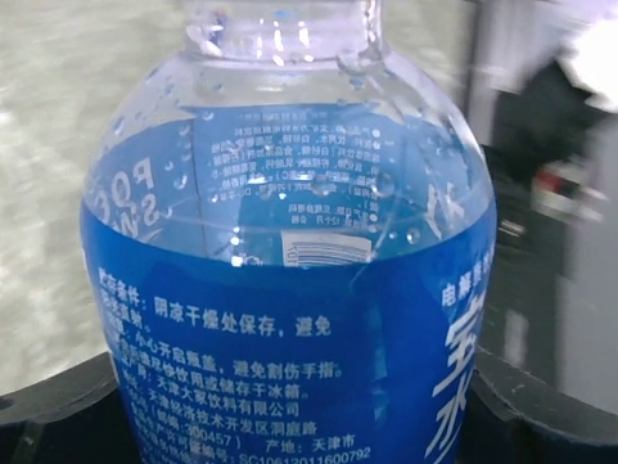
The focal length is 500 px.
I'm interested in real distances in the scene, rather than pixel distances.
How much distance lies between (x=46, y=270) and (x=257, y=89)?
42.8 centimetres

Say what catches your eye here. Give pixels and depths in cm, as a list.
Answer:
- bottle (289, 336): 5.4 cm

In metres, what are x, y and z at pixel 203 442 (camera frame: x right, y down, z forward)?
(-0.013, 0.026, 0.062)

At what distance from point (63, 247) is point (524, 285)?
43.9 cm

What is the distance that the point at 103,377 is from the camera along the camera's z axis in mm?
79

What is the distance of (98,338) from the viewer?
0.414 meters

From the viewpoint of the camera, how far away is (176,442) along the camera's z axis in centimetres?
7.3

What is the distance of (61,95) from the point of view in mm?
504

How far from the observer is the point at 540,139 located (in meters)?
0.453

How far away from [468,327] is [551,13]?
779mm

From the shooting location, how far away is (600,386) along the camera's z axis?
47.3 centimetres

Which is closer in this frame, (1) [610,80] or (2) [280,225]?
(2) [280,225]

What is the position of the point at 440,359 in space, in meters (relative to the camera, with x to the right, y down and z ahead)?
(0.016, 0.016, 0.062)

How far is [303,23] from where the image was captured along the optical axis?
0.062 metres

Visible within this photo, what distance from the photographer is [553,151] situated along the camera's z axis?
1.506 feet

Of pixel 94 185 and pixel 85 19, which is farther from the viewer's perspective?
pixel 85 19

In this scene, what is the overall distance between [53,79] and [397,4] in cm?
41.5

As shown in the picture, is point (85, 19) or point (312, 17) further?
point (85, 19)
